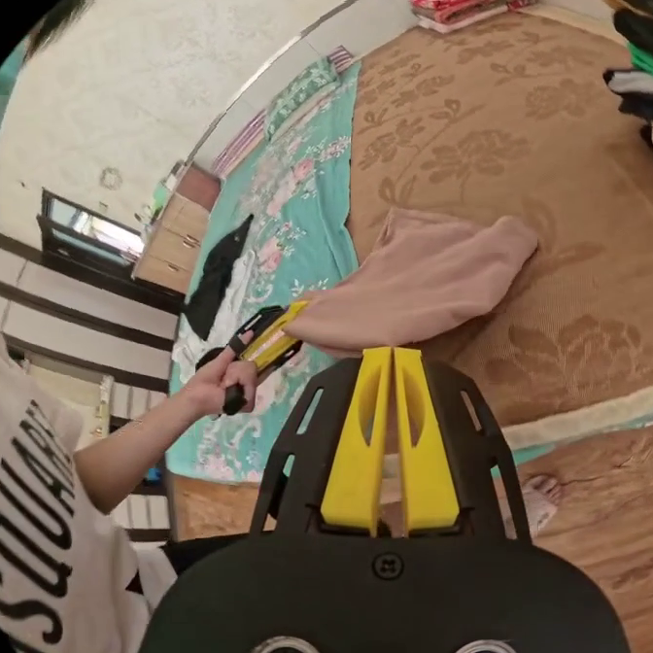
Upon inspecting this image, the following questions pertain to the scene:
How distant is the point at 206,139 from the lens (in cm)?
189.3

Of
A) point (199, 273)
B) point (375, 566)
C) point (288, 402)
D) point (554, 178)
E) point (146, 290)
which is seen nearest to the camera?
point (375, 566)

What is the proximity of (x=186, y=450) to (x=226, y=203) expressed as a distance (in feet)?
5.027

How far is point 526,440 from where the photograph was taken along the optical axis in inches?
9.98

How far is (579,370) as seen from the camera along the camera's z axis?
8.85 inches

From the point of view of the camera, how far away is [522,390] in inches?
10.61

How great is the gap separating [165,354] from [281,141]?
3254 mm

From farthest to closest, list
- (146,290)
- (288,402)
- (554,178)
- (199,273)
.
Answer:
(146,290)
(199,273)
(288,402)
(554,178)

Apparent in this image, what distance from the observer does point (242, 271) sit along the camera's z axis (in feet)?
3.387

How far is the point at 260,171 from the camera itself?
58.58 inches

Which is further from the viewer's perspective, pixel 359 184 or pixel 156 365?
pixel 156 365

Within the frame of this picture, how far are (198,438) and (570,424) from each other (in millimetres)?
1079

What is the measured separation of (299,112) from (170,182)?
4.389 ft

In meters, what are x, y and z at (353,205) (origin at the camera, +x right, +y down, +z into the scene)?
(0.060, -0.322, 0.693)

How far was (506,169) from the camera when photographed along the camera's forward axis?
0.401m

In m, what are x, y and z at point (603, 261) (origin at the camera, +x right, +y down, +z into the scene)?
(0.367, -0.103, 0.238)

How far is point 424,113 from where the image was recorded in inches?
25.56

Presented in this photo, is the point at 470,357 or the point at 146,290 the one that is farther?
the point at 146,290

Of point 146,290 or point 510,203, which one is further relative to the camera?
point 146,290

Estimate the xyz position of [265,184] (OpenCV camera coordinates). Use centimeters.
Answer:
(-33.1, -71.7, 130.4)

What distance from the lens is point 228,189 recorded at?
1918 mm

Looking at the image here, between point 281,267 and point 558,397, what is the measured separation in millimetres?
763

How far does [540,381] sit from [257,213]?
4.094 ft
